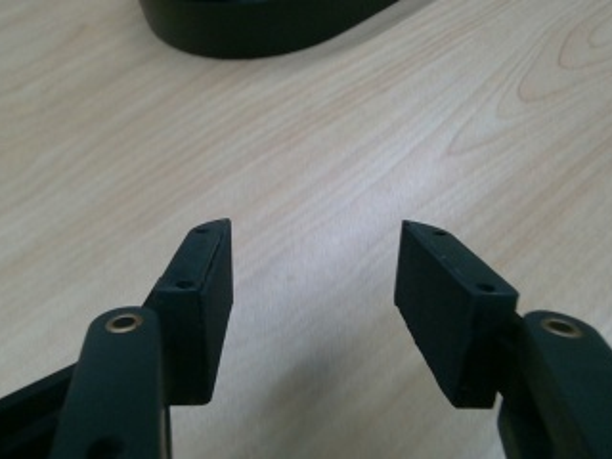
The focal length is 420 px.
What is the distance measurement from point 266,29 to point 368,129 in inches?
2.92

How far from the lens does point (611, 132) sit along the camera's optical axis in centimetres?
17.4

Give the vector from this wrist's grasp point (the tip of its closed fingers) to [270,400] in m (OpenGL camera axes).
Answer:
(-0.012, -0.045, -0.012)

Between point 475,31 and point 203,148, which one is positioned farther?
point 475,31

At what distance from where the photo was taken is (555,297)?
0.139m

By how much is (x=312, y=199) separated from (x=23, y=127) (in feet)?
0.514

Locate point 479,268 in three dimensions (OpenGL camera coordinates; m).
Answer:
(0.033, -0.007, -0.081)

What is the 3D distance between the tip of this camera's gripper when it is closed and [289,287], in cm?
3.5

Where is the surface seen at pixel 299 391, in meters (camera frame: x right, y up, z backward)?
(-0.002, -0.050, -0.127)

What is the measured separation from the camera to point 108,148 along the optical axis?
189mm

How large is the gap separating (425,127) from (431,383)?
0.351ft

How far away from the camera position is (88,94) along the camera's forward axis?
0.694ft

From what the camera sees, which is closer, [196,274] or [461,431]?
[196,274]

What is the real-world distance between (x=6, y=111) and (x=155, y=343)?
0.709 ft

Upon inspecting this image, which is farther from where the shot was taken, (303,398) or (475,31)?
(475,31)

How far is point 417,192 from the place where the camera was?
0.542 feet

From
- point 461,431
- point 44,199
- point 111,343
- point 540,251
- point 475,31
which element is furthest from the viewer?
point 475,31

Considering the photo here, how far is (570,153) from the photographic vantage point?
0.170 meters

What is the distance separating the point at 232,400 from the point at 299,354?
0.082ft

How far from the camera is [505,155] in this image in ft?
0.564

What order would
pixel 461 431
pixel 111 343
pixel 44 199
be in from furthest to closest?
pixel 44 199, pixel 461 431, pixel 111 343

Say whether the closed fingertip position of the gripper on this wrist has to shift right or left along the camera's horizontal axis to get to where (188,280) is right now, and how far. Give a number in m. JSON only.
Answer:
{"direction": "left", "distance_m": 0.023}

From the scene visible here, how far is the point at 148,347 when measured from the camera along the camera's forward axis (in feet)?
0.201

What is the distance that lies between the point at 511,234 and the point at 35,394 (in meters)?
0.149

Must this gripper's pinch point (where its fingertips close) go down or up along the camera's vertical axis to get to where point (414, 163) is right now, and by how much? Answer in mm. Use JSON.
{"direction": "up", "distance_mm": 34}

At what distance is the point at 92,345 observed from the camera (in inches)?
2.39

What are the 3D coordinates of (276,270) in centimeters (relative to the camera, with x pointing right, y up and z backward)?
(-1.1, -1.5, -15.0)
